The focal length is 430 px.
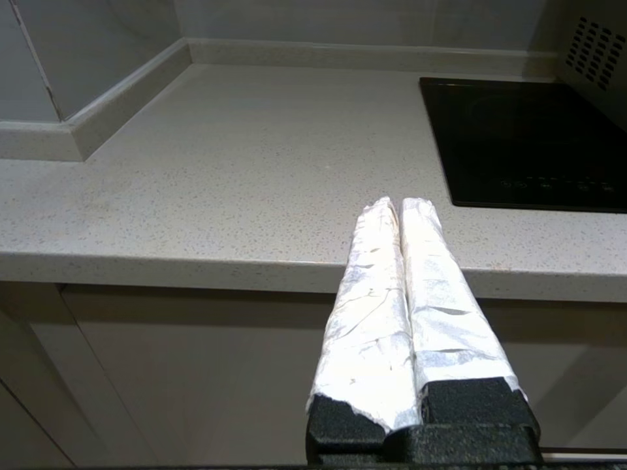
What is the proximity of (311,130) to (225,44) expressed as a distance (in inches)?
14.21

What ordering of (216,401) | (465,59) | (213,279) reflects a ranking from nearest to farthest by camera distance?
(213,279), (216,401), (465,59)

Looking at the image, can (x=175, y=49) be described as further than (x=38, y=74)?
Yes

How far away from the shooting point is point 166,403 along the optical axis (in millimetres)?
604

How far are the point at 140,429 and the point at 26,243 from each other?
36.8 centimetres

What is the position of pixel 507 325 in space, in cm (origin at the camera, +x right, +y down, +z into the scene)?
(21.8, 10.2, 45.7)

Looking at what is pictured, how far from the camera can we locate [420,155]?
1.809 feet

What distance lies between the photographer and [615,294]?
38.2 centimetres

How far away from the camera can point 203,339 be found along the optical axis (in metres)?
0.50

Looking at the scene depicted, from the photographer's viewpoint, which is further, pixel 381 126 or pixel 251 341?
pixel 381 126

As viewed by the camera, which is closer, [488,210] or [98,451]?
[488,210]

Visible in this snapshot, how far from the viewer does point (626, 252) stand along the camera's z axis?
1.284 feet

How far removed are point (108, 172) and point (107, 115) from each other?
11.1 cm

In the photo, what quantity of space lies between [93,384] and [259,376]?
235 millimetres

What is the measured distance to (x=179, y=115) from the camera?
659 mm

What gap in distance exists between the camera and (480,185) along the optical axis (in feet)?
1.59

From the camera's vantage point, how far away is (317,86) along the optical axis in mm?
756

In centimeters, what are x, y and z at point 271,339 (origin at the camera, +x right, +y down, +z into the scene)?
(-4.7, 11.9, 48.9)

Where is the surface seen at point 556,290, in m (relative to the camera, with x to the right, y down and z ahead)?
(0.235, 0.053, 0.387)

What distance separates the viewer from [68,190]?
0.50 meters

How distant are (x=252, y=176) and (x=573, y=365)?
1.489 feet

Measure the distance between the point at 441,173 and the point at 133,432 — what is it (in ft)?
1.96

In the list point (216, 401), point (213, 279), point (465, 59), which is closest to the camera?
point (213, 279)
